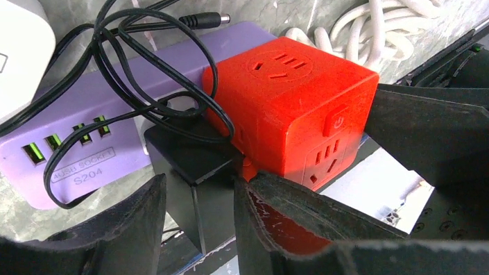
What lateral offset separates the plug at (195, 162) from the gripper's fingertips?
Left 0.1 cm
